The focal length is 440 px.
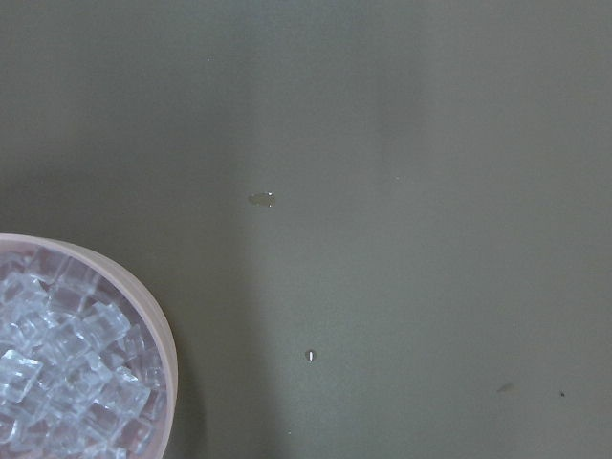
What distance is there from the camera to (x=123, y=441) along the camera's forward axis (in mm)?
315

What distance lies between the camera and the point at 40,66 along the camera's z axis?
34.8cm

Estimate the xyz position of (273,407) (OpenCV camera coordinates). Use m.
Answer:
(-0.028, 0.153, 0.376)

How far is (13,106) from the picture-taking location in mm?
351

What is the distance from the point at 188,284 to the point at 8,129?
19.0 cm

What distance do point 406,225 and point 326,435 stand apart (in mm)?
192

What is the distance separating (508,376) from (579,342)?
0.066 m

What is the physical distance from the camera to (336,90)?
35.3 centimetres

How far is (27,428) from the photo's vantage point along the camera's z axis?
0.307 meters

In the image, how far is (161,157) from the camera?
356mm

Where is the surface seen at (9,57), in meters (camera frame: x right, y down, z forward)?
(-0.236, -0.135, 0.347)

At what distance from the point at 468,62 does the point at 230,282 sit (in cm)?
26.1

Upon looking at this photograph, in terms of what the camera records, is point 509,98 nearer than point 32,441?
No

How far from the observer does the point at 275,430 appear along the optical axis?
0.378 m

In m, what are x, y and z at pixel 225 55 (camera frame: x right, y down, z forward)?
(-0.065, -0.136, 0.350)

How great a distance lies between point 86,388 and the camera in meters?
0.310

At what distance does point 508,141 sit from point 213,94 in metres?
0.240

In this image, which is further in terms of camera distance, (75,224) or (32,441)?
(75,224)

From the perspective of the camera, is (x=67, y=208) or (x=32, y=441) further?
(x=67, y=208)

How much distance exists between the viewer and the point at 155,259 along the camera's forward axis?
0.364 metres

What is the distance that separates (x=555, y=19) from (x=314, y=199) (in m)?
0.239
